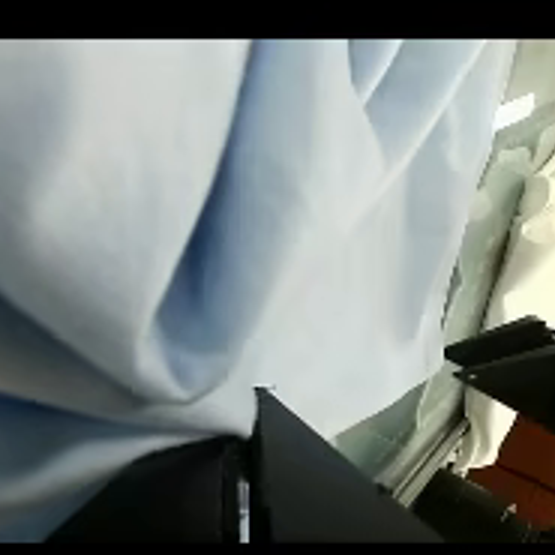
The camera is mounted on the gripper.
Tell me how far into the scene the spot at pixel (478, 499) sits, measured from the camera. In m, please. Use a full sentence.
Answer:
From the viewpoint of this photo, the spot at pixel (478, 499) is 0.642 m away.
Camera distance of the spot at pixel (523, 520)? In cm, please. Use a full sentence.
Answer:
Seen from the camera, the spot at pixel (523, 520) lies at a depth of 63.3 cm.
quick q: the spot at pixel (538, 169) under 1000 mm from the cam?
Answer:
yes
